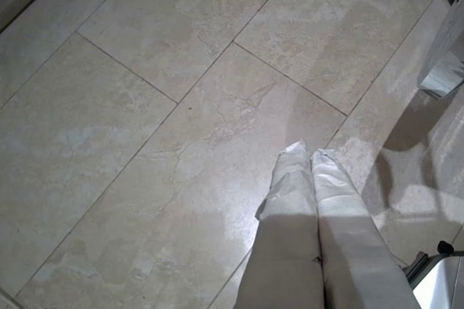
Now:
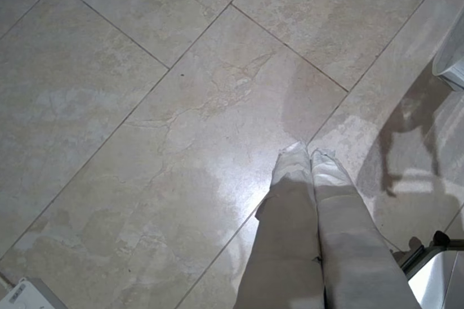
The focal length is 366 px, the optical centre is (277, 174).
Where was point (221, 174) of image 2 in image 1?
[230, 200]
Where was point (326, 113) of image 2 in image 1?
[327, 137]
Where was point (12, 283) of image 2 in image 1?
out of view
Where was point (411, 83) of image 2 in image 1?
[406, 104]
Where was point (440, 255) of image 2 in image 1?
[442, 262]
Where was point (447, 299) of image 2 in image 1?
[454, 304]
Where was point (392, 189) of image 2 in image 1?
[396, 205]
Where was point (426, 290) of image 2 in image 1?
[432, 297]
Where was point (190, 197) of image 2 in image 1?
[201, 223]
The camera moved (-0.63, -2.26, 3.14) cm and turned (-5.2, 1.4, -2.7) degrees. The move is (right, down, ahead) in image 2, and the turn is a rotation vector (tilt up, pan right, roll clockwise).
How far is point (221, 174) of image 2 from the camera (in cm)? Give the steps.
Match in image 1: (230, 200)
Lens distortion: small
With the camera's turn undone = (230, 200) rotated by (5.2, -1.4, 2.7) degrees = (221, 164)
Parallax in y = 164 − 174 = -10 px
Pixels from centre = 164 − 174 = -10 px
Depth = (focal length × move down − pixels from centre × move ahead) ÷ parallax = (366 × (-2.26) − (-10) × 3.14) ÷ (-10) = (-827.16 − (-31.4)) ÷ (-10) = -795.76 ÷ (-10) = 79.6 cm
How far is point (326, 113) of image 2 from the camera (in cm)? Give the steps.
Match in image 1: (327, 137)
Lens distortion: small
With the camera's turn undone = (327, 137) rotated by (5.2, -1.4, 2.7) degrees = (321, 105)
Parallax in y = 105 − 113 = -8 px, too small to triangulate
Estimated depth ≈ 79.6 cm
